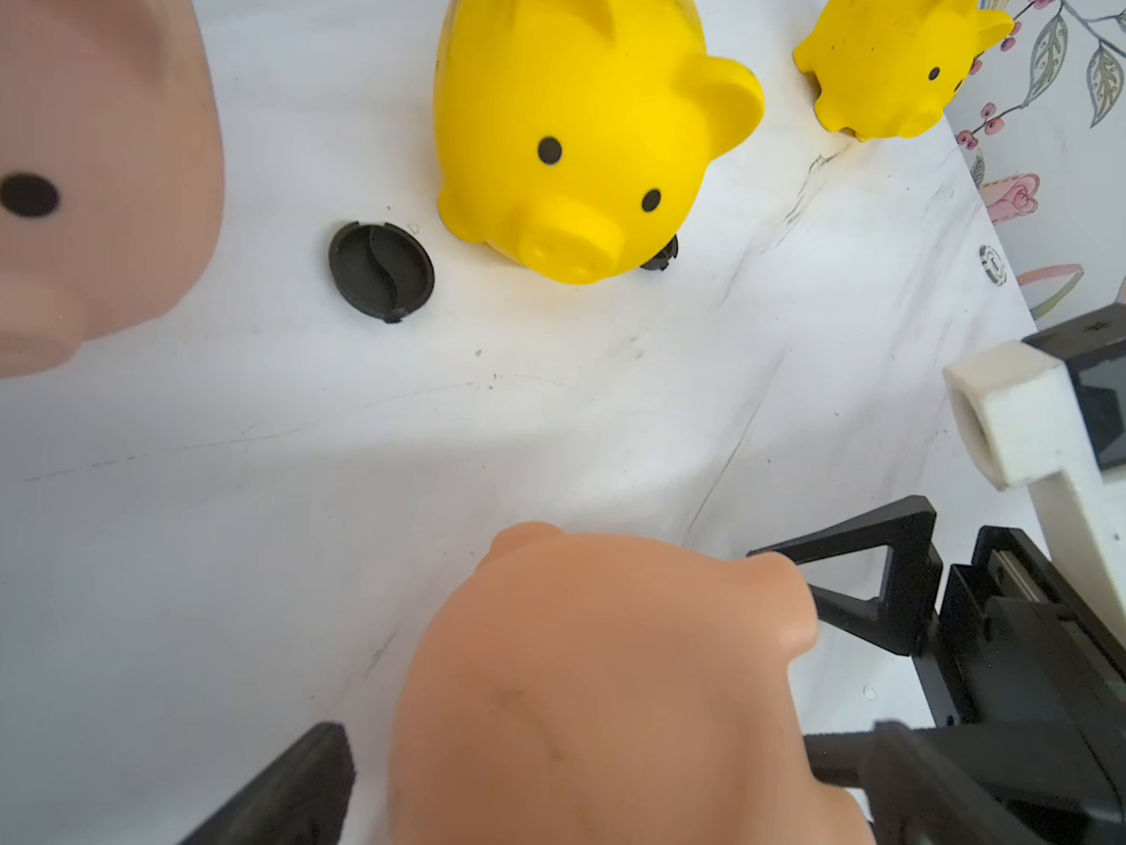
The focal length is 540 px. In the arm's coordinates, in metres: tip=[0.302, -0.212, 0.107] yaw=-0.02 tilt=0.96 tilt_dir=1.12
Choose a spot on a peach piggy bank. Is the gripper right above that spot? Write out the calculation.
Peach piggy bank: pixel (38, 147)
Going straight down, the gripper lands at: (457, 719)
Offset right in the image ≈ -0.103 m
Offset up in the image ≈ 0.090 m
Image right, in the arm's axes = (cos(yaw), sin(yaw)) = (cos(-0.02), sin(-0.02)) = (1.000, -0.020)
Image up, in the arm's axes = (-sin(yaw), cos(yaw)) = (0.020, 1.000)
Move = offset right * image right + offset up * image up = -0.103 * (1.000, -0.020) + 0.090 * (0.020, 1.000) = (-0.101, 0.092) m
Target = tip + move = (0.302, -0.212) + (-0.101, 0.092) = (0.201, -0.120) m
Length of the move = sqrt((-0.101)^2 + 0.092^2) = 0.137 m
Lined up (within 0.02 m)? 0.137 >= 0.02, so no
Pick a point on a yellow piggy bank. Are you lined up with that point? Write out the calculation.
Yellow piggy bank: pixel (588, 103)
Going straight down, the gripper lands at: (457, 719)
Offset right in the image ≈ -0.003 m
Offset up in the image ≈ 0.156 m
Image right, in the arm's axes = (cos(yaw), sin(yaw)) = (cos(-0.02), sin(-0.02)) = (1.000, -0.020)
Image up, in the arm's axes = (-sin(yaw), cos(yaw)) = (0.020, 1.000)
Move = offset right * image right + offset up * image up = -0.003 * (1.000, -0.020) + 0.156 * (0.020, 1.000) = (0.000, 0.156) m
Target = tip + move = (0.302, -0.212) + (0.000, 0.156) = (0.302, -0.056) m
Length of the move = sqrt(0.000^2 + 0.156^2) = 0.156 m
Lined up (within 0.02 m)? 0.156 >= 0.02, so no
